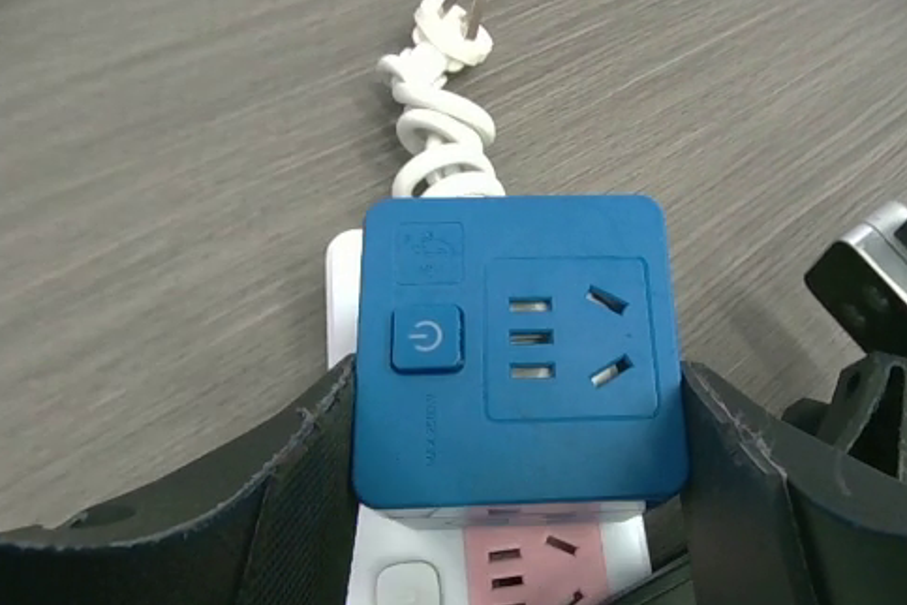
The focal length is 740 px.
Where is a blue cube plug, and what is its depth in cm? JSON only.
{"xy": [519, 361], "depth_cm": 13.5}
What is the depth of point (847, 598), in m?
0.07
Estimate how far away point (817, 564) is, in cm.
7.7
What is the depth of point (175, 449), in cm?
20.5
